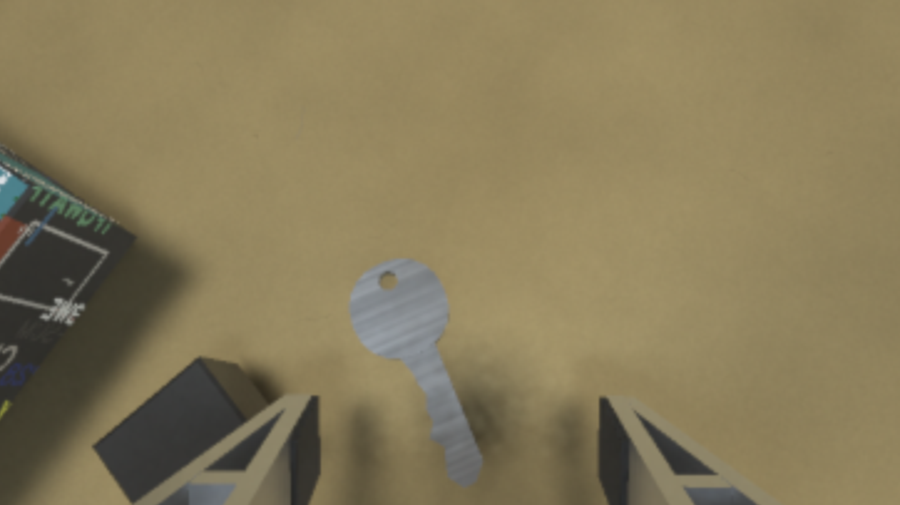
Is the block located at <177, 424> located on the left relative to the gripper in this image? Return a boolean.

True

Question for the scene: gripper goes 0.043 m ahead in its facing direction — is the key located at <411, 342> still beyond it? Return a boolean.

False

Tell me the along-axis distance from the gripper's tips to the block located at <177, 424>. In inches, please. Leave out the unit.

0.3

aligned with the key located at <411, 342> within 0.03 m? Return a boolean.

True

